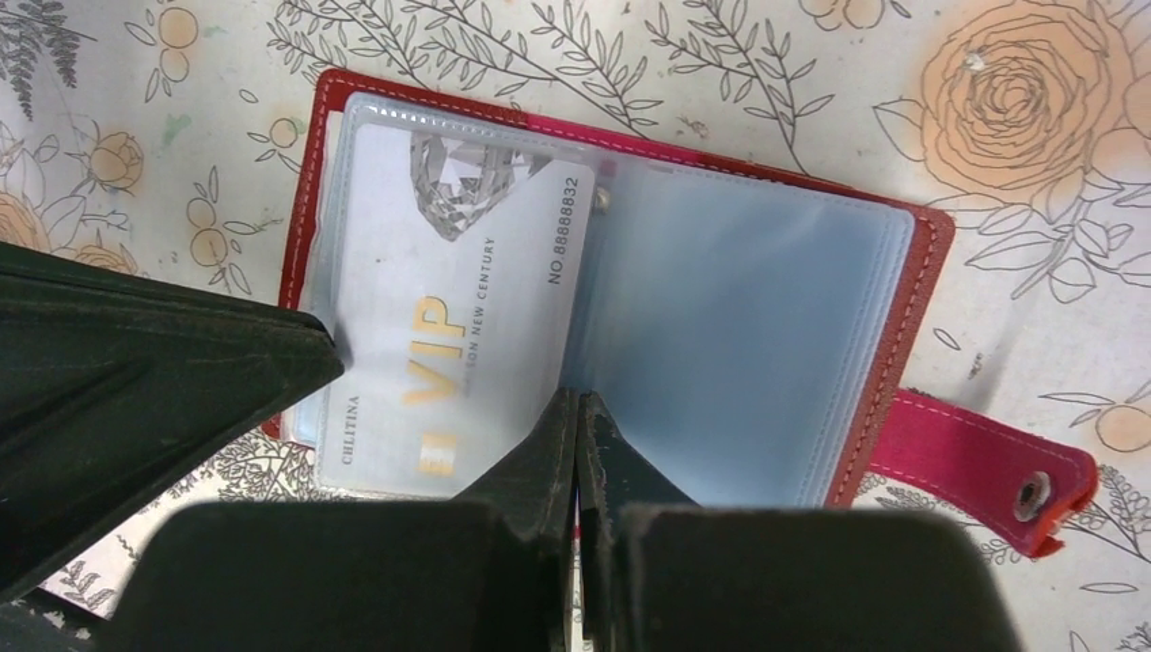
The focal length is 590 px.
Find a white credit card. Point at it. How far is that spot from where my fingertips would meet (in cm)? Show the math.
Where the fingertips would meet: pixel (577, 405), depth: about 14.9 cm
White credit card: pixel (466, 218), depth: about 14.0 cm
Ahead = object depth - fingertip depth = 14.0 - 14.9 = -0.9 cm
Right of the fingertips: about -2.7 cm
Down from the fingertips: about -4.6 cm
Distance = sqrt(ahead^2 + right^2 + down^2) = sqrt((-0.9)^2 + (-2.7)^2 + (-4.6)^2) = 5.4 cm
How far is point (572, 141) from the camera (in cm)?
14.1
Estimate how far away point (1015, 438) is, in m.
0.12
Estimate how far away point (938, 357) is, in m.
0.14
